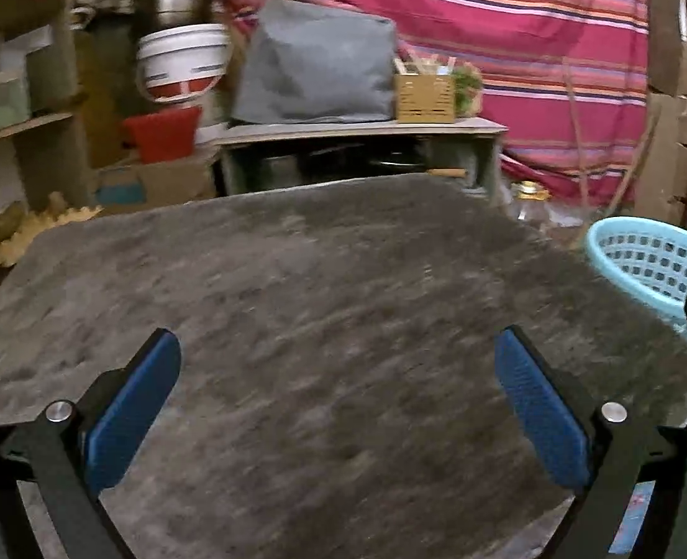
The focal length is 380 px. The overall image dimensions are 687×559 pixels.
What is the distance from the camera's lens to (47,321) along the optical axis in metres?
0.323

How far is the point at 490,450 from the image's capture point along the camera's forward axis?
0.663 ft

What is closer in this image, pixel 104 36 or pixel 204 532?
pixel 204 532

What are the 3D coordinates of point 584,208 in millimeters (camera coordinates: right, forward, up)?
(1039, 1398, 268)

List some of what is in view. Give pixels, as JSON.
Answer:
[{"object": "low bench", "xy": [360, 138]}]

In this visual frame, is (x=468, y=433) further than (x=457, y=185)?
No

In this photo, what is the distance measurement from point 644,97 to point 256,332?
188.8 centimetres

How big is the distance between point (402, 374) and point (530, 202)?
3.764 ft

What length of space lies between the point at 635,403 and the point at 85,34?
131.8 centimetres

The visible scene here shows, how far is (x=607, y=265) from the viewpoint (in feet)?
1.115

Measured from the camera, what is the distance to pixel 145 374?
89mm

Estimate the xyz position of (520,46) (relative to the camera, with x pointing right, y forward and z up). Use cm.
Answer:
(67.7, 113.0, 83.8)

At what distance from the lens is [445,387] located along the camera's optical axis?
25.2 centimetres

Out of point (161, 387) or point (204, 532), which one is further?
point (204, 532)

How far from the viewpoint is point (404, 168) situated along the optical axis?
0.986 meters

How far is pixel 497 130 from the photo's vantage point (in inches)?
34.84

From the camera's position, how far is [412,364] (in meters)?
0.274

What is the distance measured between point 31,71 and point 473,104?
4.222 feet
